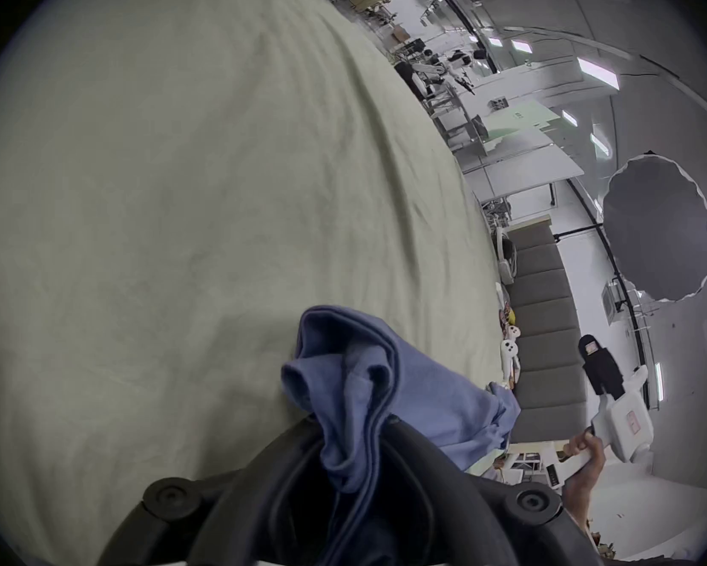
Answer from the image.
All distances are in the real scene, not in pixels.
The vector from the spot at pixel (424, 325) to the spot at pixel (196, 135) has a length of 258 mm.
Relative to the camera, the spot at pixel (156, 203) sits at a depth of 80 mm.
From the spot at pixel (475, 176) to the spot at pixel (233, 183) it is 3772 mm.
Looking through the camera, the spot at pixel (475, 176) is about 3045 mm away.
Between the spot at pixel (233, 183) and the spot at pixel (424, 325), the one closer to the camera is the spot at pixel (233, 183).
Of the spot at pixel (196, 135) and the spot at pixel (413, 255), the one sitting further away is the spot at pixel (413, 255).
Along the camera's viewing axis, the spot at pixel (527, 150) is 2579 mm out.
